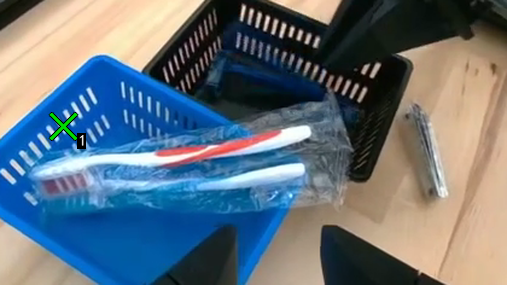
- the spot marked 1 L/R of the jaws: left
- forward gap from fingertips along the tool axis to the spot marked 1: 13.9 cm
